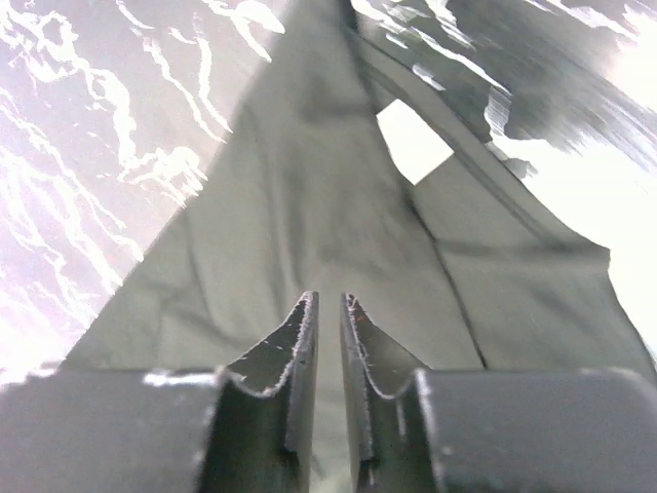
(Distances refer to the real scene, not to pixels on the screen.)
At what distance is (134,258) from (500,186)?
0.271 meters

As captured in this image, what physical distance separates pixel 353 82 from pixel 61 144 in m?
0.249

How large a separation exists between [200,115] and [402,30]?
0.134m

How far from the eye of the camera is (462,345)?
227mm

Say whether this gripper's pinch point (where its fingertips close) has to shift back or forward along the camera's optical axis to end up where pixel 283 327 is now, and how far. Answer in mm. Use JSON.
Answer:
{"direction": "back", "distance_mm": 40}

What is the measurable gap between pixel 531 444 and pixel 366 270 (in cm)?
20.7

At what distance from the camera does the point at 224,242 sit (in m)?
0.276

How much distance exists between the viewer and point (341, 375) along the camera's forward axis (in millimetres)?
267

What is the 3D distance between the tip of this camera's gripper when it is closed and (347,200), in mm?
95

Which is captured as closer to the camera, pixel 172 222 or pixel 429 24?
pixel 429 24

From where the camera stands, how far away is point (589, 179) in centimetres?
17.9

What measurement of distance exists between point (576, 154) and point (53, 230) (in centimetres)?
39.5

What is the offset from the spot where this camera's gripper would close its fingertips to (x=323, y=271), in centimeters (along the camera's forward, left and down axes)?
(10.1, 0.4, -0.7)

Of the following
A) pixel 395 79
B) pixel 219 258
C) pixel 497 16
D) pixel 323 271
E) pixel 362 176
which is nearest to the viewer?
pixel 497 16

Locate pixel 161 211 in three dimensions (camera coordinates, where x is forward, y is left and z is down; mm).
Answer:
(291, 124, -29)

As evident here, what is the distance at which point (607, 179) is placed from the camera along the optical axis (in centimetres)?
17.6

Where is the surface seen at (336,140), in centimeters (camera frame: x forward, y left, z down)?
(22.2, -0.2, -6.1)

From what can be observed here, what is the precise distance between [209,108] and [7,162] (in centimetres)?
23.2

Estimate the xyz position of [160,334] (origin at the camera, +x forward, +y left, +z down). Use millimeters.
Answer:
(329, 142, 69)

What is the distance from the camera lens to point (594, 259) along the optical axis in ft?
0.615

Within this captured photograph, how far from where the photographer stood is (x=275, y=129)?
0.236 m

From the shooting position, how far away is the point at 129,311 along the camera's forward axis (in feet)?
1.111

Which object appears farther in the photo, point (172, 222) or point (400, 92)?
point (172, 222)

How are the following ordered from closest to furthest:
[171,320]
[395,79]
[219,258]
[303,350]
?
1. [303,350]
2. [395,79]
3. [219,258]
4. [171,320]

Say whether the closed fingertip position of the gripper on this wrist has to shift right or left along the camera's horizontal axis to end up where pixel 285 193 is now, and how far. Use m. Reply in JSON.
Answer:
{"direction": "left", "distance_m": 0.027}

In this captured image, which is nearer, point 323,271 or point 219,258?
point 323,271

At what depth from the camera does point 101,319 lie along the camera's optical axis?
359 millimetres
